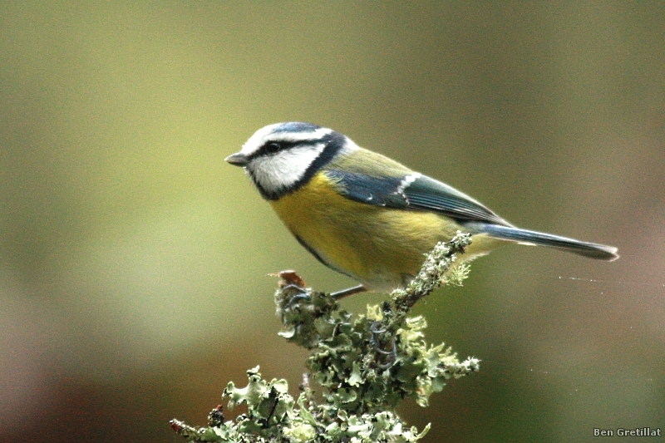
Query: How far into the scene is the blue tit at (372, 205), counting from the camera? Answer in centimeters.
Result: Approx. 29.0 cm
Query: How far into the scene is the spot at pixel (637, 363), counting from the camera? Answer in centimeters.
Result: Approx. 30.5 cm
Query: How far into the scene is the spot at pixel (630, 108), counting from the camera? Answer in centimeters.
Result: Approx. 37.0 cm
Query: How far into the scene is the spot at pixel (603, 371), counting from the camera? Answer in centimeters.
Result: Approx. 30.9 cm
Query: How far into the scene is the spot at pixel (93, 304), counting from the camera? Answer in centimeters.
Result: Approx. 35.6 cm
Query: how far between the spot at pixel (93, 304) and the blue tit at (372, 205)
Answer in centimeters.
Result: Approx. 12.0 cm
